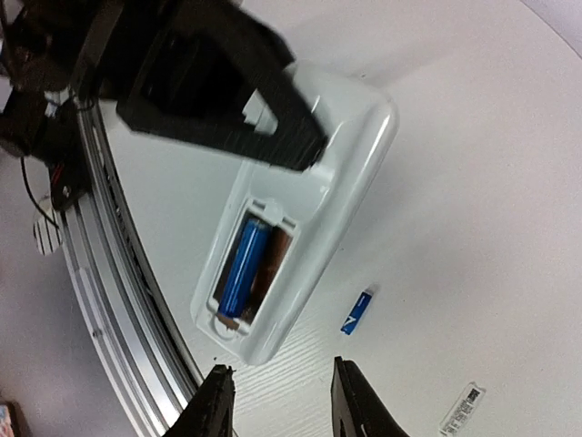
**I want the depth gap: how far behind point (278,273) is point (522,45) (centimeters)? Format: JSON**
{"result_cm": 20.0}

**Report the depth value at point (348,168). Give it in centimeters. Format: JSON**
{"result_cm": 10.4}

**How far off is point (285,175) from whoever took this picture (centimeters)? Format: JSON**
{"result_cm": 11.1}

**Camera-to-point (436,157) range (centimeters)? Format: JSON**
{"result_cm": 30.5}

